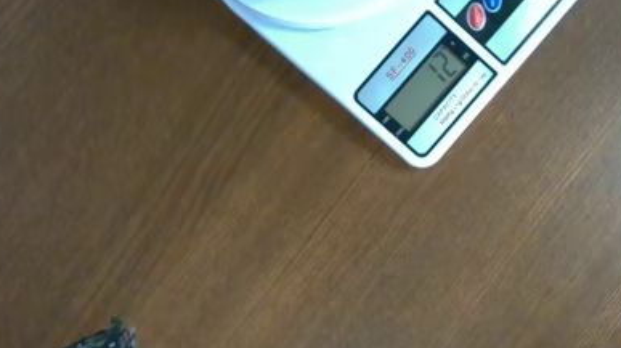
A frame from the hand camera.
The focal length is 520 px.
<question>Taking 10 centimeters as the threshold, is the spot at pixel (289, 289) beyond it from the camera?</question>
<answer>yes</answer>
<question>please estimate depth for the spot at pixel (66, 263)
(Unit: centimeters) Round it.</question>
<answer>35 centimeters</answer>
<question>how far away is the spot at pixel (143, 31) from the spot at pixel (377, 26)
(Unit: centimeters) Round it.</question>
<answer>15 centimeters</answer>
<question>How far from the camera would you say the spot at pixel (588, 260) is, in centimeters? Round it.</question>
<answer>29 centimeters</answer>
